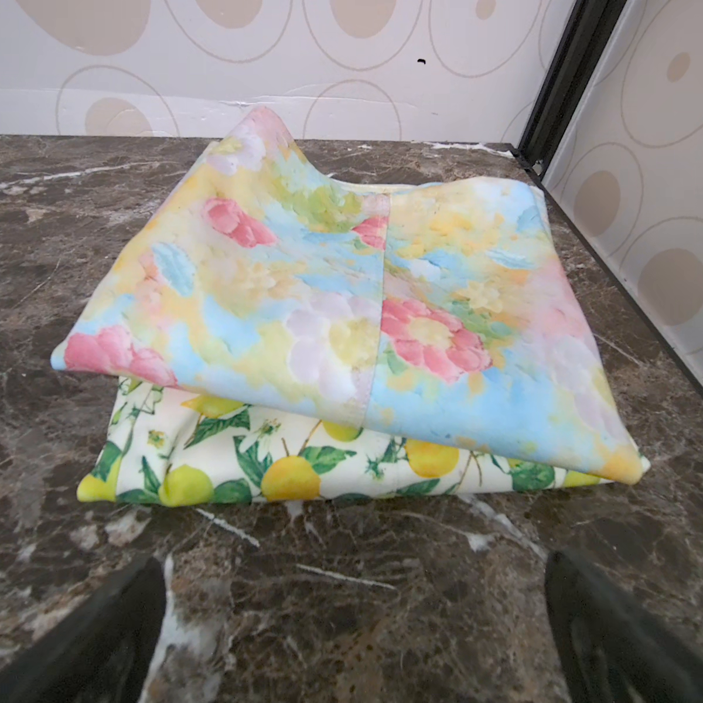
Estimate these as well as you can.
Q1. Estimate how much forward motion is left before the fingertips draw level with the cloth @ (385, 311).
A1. The cloth @ (385, 311) lies ahead of the gripper tips, along the gripper axis, by 92 mm.

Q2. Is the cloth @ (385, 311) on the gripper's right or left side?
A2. Relative to the gripper, the cloth @ (385, 311) is on the right.

